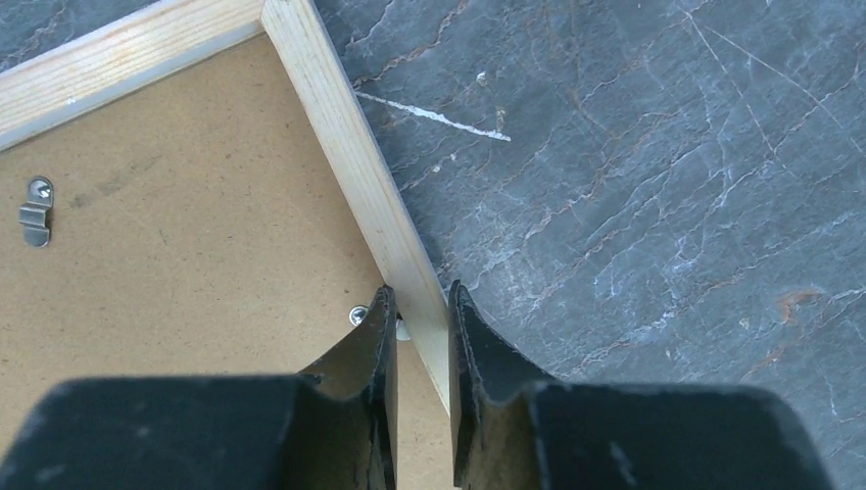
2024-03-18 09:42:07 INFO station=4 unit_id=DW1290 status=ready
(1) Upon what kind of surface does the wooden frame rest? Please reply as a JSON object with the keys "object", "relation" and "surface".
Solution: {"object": "wooden frame", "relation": "on", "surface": "grey marble-like surface"}
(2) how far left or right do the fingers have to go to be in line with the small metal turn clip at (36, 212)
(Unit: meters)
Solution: 0.132 to the left
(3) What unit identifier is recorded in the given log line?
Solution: DW1290
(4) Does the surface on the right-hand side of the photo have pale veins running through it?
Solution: Yes, it does.
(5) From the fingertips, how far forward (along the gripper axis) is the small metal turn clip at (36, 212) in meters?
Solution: 0.021
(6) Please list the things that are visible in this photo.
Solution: The photo shows a light wooden frame with a brown backing board, small metal clips with screws, a grey veined surface and two dark gripper fingers.
